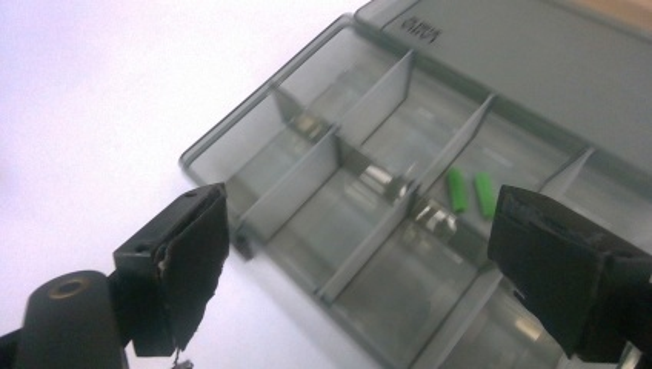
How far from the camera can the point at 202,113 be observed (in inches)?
9.05

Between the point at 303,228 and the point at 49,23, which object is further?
the point at 49,23

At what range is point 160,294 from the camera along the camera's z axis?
0.062 m

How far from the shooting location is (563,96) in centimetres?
19.7

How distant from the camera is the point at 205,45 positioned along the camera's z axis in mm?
256

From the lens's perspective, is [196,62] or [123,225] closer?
[123,225]

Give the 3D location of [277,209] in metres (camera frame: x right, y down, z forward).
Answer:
(-0.024, 0.013, 0.171)

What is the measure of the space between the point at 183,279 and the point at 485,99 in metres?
0.164

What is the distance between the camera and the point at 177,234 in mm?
68

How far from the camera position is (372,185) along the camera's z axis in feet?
0.631

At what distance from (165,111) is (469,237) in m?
0.211

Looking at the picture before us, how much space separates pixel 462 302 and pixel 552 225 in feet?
0.349

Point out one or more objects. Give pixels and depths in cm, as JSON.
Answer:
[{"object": "open grey compartment box", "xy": [369, 192], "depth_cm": 19.1}]

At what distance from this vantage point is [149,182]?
0.212m

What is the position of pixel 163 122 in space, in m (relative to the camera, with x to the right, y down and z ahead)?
(-0.112, -0.043, 0.230)

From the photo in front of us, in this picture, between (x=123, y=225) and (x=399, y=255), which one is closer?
(x=399, y=255)

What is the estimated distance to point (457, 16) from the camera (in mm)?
228

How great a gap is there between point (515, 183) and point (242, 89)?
0.183 m
